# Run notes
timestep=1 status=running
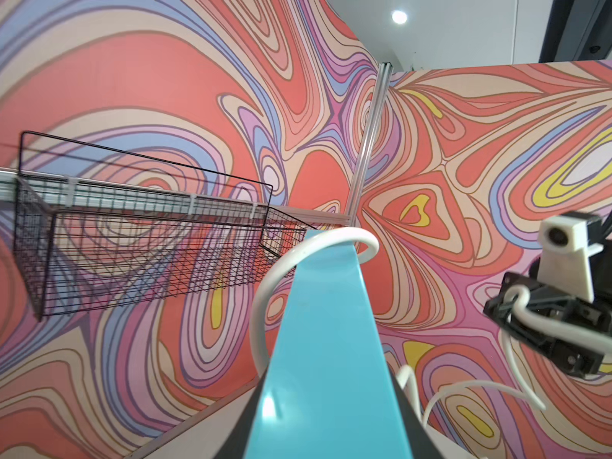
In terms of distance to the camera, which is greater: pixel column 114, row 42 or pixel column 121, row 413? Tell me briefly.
Pixel column 121, row 413, by depth.
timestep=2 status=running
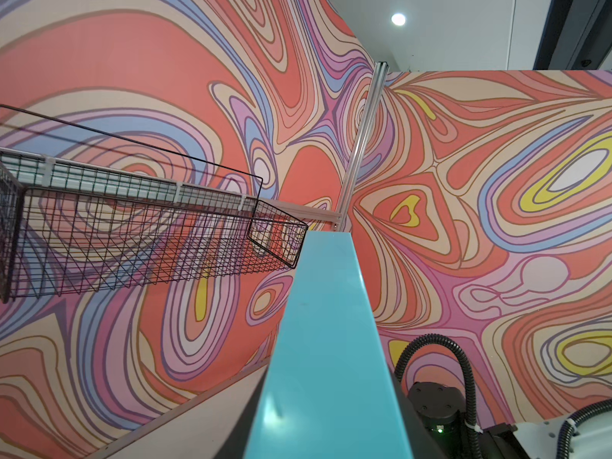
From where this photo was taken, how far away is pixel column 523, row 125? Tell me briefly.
About 62.1 cm.
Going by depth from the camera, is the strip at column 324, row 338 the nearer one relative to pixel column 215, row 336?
Yep.
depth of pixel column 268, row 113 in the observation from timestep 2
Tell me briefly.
That's 59.9 cm.
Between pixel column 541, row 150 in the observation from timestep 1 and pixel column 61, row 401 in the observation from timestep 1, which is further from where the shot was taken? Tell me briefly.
Pixel column 541, row 150 in the observation from timestep 1, by depth.
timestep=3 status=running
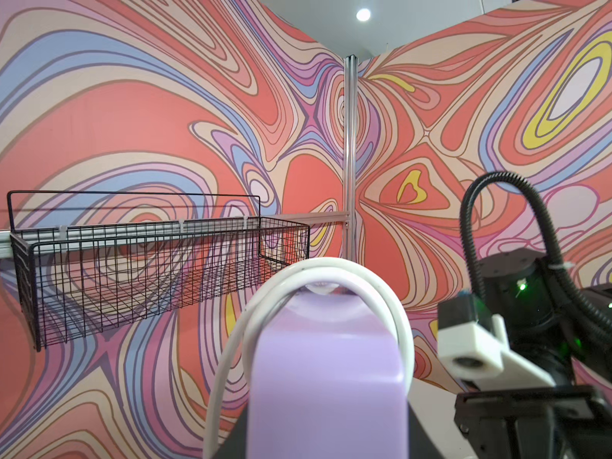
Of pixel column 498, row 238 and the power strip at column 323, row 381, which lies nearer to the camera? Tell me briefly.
The power strip at column 323, row 381 is the nearer one.
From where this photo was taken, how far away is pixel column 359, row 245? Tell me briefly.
Around 91.9 cm.
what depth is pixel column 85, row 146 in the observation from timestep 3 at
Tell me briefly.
41.1 cm or so.
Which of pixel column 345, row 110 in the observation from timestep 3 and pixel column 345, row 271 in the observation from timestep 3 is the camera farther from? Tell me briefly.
Pixel column 345, row 110 in the observation from timestep 3, it's more distant.
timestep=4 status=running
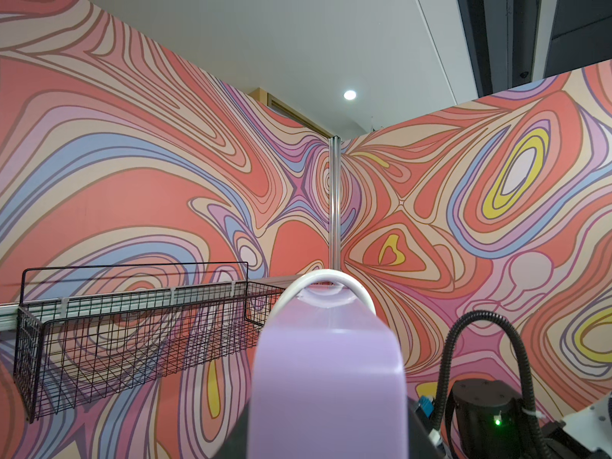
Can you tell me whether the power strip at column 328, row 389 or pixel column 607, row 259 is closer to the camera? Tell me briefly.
The power strip at column 328, row 389.
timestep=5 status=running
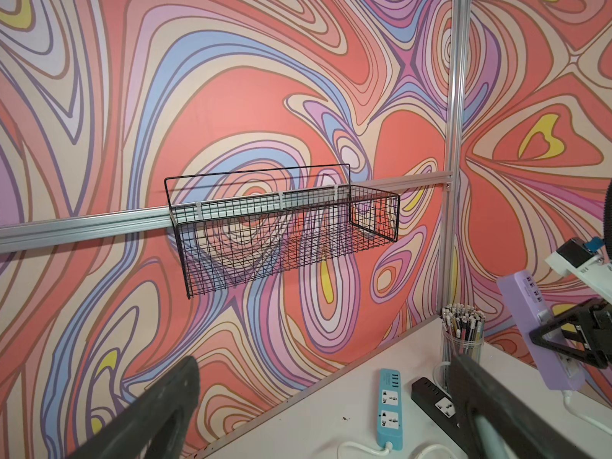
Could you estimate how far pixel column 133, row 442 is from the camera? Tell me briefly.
That's 6.8 cm.
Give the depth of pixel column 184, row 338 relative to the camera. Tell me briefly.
Pixel column 184, row 338 sits about 51.6 cm away.
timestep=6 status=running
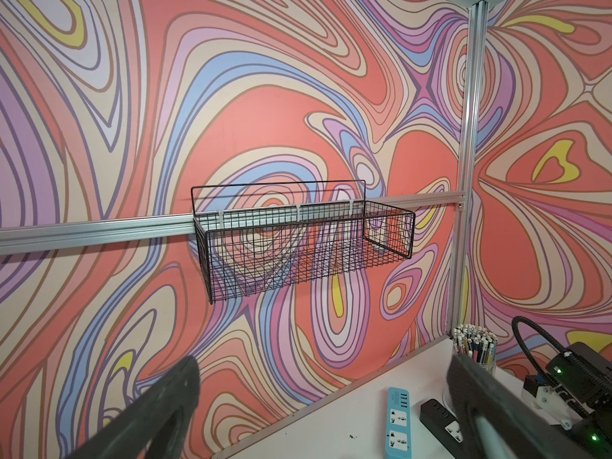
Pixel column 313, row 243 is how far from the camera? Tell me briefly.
60.9 cm from the camera.
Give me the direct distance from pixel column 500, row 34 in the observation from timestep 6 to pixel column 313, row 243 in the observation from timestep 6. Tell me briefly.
Just about 74.6 cm.
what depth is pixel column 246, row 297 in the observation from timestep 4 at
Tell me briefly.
64.2 cm or so.
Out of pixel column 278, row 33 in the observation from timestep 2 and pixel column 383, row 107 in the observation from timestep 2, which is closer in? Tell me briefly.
Pixel column 278, row 33 in the observation from timestep 2, it seems.
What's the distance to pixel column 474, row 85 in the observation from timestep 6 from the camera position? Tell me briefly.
72.6 cm from the camera.
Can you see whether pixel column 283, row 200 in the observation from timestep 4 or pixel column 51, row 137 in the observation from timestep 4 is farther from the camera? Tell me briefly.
Probably pixel column 283, row 200 in the observation from timestep 4.
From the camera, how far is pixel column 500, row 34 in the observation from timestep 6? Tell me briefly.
About 66.4 cm.
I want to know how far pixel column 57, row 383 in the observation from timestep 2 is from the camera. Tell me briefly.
Somewhere near 43.3 cm.
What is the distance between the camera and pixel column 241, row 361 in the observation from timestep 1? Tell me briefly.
It's 71.7 cm away.
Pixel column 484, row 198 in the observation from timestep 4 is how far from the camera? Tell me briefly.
Looks like 67.9 cm.
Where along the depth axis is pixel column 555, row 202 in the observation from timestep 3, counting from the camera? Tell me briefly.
Somewhere near 55.6 cm.
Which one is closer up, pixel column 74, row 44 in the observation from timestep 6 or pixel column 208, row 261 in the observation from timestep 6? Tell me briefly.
Pixel column 208, row 261 in the observation from timestep 6 sits closer.
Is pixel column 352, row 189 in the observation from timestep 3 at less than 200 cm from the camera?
Yep.
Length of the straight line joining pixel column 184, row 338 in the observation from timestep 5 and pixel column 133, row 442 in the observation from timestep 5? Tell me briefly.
50.8 cm
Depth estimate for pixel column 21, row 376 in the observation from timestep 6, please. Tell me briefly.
Somewhere near 40.6 cm.
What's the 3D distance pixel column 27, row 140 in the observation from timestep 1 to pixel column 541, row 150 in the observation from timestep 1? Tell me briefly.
I get 96.3 cm.
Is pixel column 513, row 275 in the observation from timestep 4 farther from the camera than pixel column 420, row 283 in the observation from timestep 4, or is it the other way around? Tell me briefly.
I think pixel column 420, row 283 in the observation from timestep 4.
